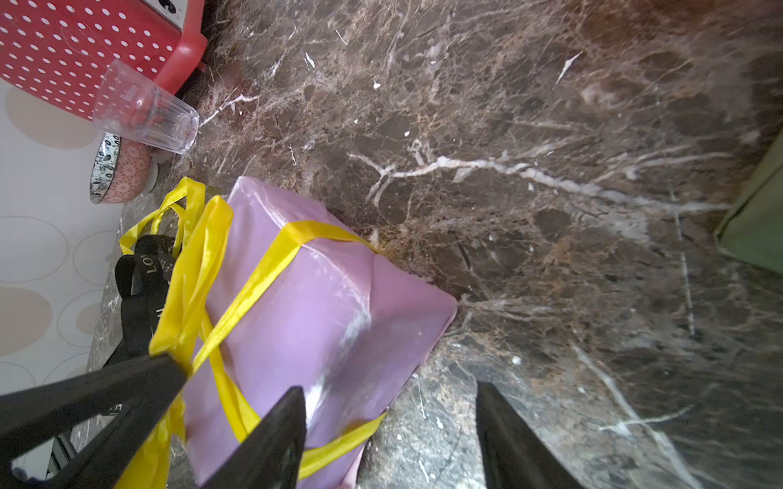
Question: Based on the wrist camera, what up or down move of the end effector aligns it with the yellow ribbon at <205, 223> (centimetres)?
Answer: up 3.2 centimetres

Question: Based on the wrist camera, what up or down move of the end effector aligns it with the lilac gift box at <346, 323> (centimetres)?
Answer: up 1.4 centimetres

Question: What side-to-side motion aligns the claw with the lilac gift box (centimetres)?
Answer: left 1.7 centimetres

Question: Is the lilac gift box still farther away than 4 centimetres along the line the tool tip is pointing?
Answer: no

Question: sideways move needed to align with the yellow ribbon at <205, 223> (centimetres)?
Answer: left 9.9 centimetres

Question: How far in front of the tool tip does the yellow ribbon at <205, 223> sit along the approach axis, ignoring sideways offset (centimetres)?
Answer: around 7.1 centimetres

